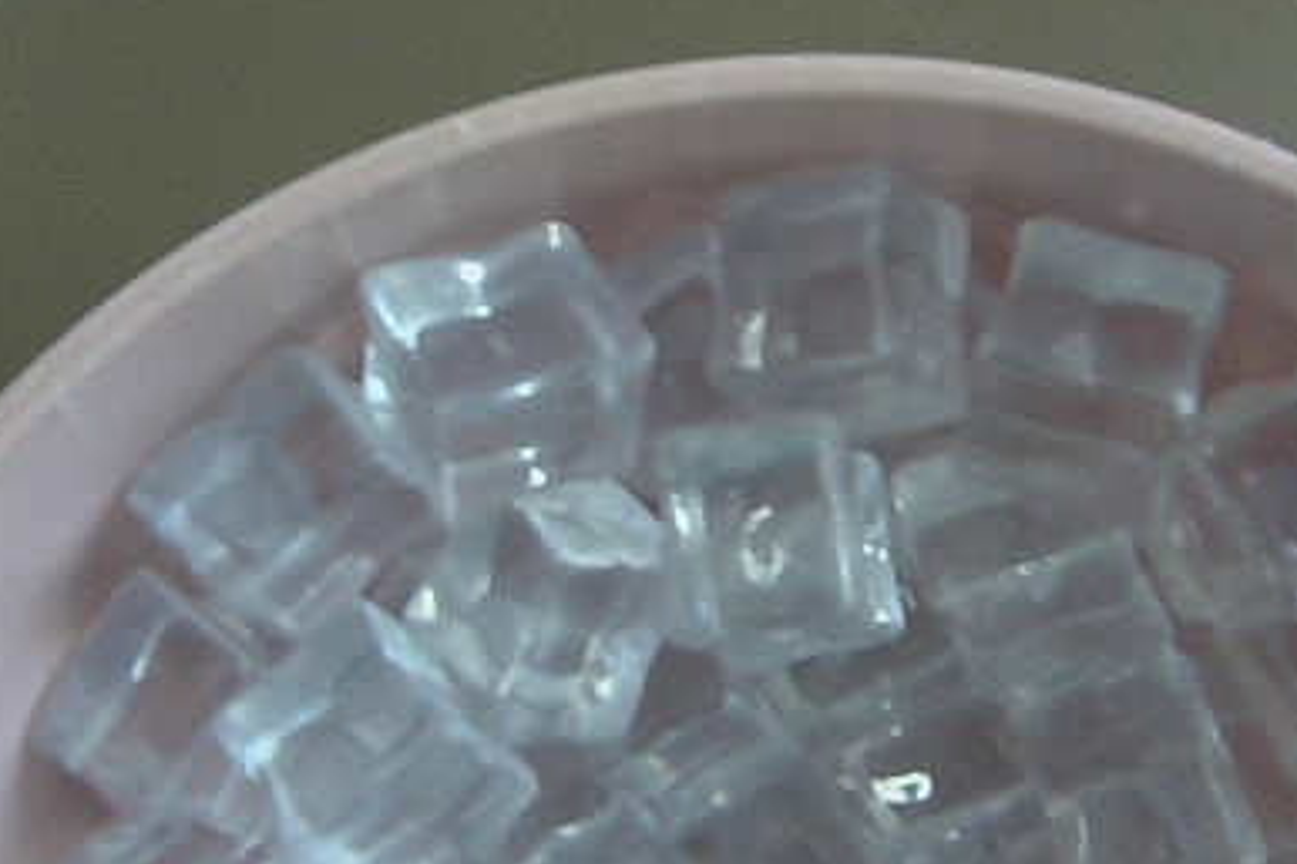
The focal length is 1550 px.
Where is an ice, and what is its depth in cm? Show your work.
Pixel: (509, 358)
Edge pixels: (369, 406), (645, 333)
Size in pixels = √((645 − 369)² + (406 − 333)²) = 285 px
Physical size ≈ 3.0 cm
Depth = focal length × physical size ÷ size in pixels = 1550 × 3.0 ÷ 285 = 16.3 cm
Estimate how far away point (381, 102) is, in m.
0.236
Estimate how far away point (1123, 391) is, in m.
0.171
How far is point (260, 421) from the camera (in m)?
0.159
